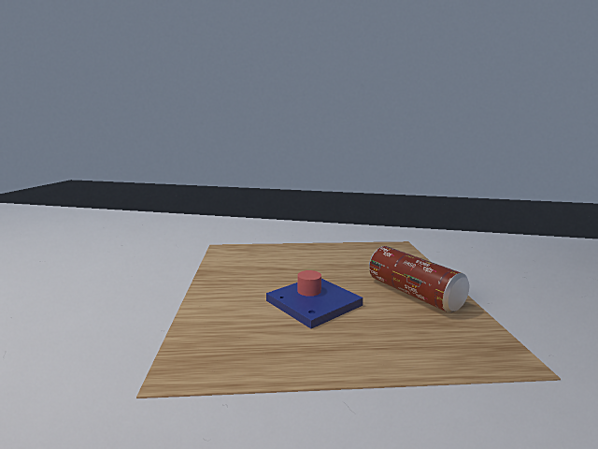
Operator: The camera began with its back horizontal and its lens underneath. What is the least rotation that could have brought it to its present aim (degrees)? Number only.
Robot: 74
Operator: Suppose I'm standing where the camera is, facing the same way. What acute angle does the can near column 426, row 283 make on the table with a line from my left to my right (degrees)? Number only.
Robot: 55
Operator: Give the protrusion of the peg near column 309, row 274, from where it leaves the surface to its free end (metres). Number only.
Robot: 0.023
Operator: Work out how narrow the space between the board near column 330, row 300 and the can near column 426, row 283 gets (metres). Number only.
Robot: 0.059
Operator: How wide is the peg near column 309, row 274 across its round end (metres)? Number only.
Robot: 0.032
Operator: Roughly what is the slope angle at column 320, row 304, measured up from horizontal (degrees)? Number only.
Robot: 0
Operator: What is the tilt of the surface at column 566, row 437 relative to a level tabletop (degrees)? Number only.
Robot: 0
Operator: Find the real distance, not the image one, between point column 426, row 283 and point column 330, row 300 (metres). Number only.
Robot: 0.124
